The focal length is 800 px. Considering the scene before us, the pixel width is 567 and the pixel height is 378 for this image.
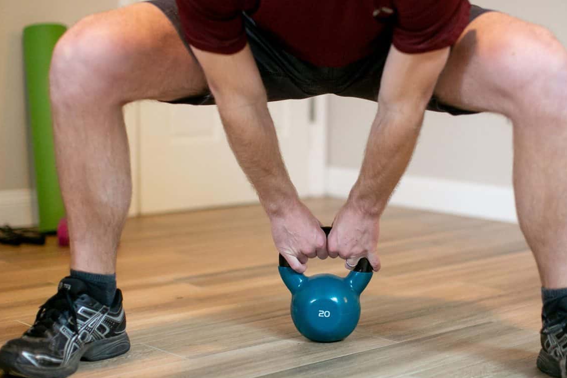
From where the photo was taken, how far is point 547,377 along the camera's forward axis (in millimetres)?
1276

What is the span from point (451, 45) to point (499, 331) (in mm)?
652

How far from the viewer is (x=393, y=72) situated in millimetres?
1177

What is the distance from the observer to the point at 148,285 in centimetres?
195

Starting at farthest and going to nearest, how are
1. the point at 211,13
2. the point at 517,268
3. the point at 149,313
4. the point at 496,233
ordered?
the point at 496,233 > the point at 517,268 > the point at 149,313 > the point at 211,13

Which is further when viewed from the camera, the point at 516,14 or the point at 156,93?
the point at 516,14

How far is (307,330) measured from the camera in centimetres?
144

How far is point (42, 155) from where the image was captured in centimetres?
269

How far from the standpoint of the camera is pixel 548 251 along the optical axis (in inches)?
49.2

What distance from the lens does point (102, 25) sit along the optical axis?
4.29 feet

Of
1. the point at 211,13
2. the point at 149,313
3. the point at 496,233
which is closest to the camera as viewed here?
the point at 211,13

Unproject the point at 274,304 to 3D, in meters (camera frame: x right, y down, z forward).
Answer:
(-0.02, 0.26, 1.77)

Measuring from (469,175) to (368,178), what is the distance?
191 cm

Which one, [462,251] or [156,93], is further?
[462,251]

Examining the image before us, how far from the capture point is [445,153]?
3.22m

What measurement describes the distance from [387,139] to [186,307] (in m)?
0.70

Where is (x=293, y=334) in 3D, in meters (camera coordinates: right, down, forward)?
(0.02, 0.28, 1.52)

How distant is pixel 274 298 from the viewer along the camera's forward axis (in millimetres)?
1816

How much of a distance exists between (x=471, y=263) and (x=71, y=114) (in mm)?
1309

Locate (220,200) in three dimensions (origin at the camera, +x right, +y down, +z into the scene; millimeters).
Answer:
(-262, 50, 3338)

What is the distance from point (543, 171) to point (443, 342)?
41 cm

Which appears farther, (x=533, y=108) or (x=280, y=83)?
(x=280, y=83)

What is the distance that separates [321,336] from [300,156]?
222 centimetres
